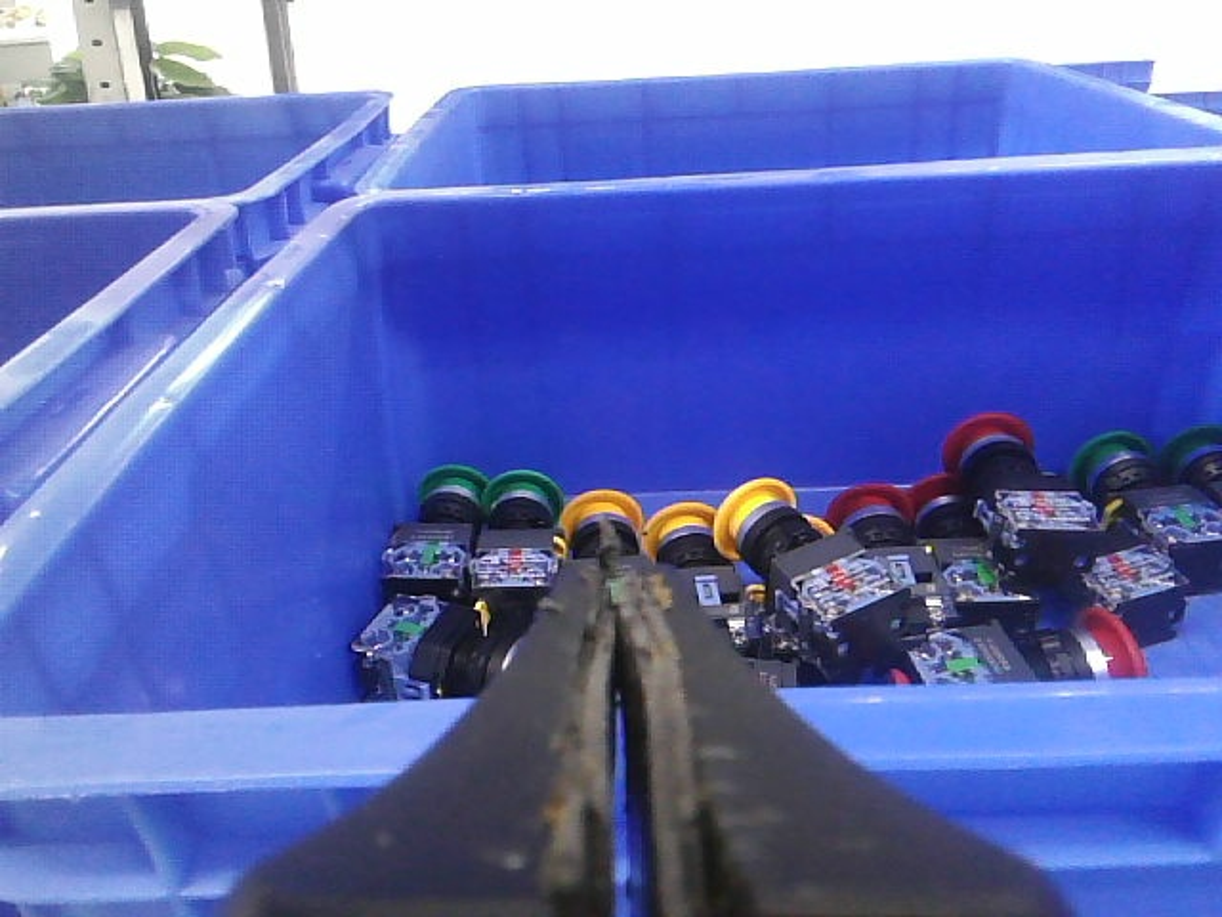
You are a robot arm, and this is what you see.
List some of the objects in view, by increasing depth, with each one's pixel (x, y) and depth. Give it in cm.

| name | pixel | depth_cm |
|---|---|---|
| blue plastic bin | [182, 602] | 23.2 |
| blue plastic bin | [105, 279] | 42.1 |
| blue plastic bin | [942, 111] | 70.1 |
| blue plastic bin | [279, 159] | 71.3 |

